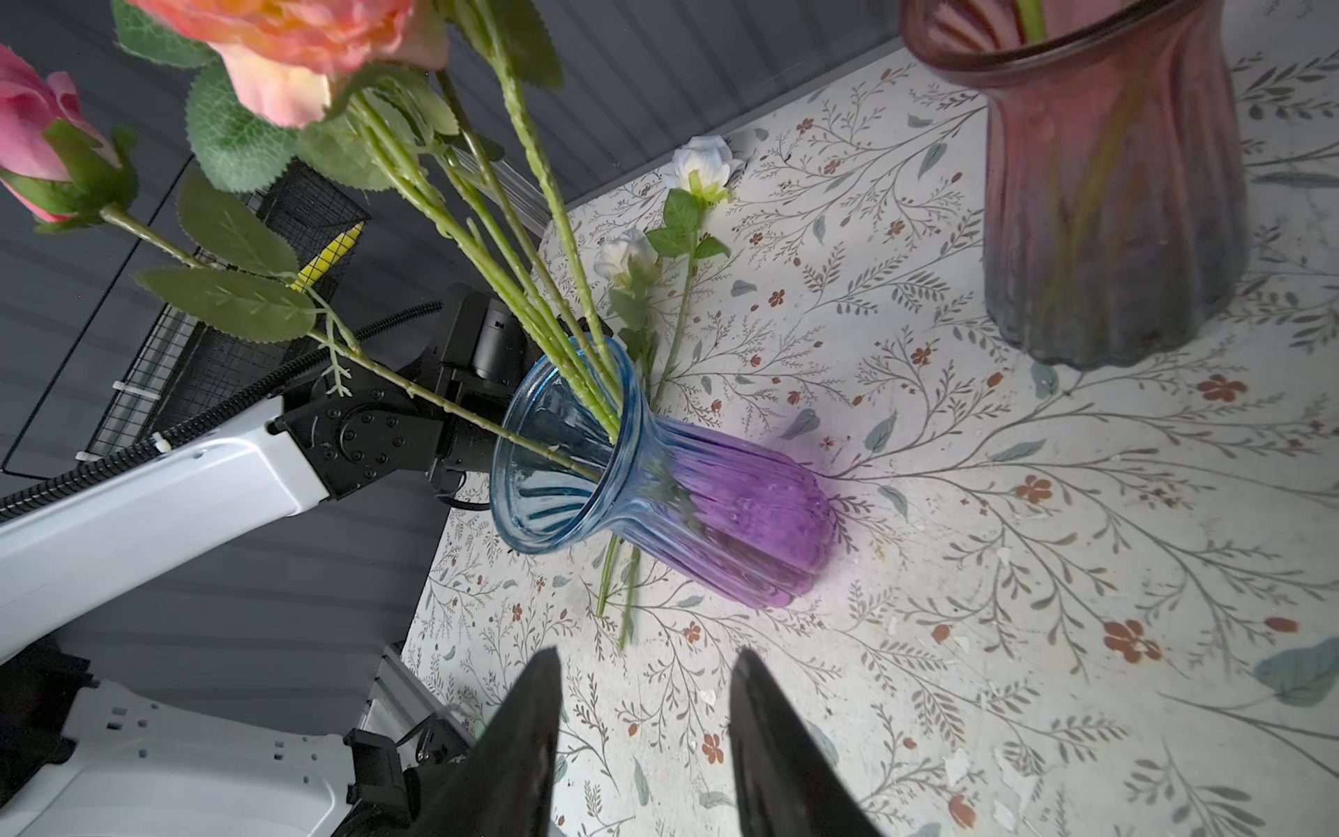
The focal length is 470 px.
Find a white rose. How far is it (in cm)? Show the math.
Position in the image: (704, 158)
Edges: (673, 153), (729, 177)
Span in the image = sqrt((729 - 673)**2 + (177 - 153)**2) = 61 px
Real span ~ 6.6 cm
Depth = focal length * real span / span in the image = 470 * 6.6 / 61 = 50.9 cm
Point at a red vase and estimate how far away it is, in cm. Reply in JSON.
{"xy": [1113, 146], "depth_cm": 16.6}
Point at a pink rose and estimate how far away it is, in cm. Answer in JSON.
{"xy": [295, 47], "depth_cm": 10.6}
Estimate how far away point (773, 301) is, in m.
0.443
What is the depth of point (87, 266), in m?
0.504
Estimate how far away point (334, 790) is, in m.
0.368
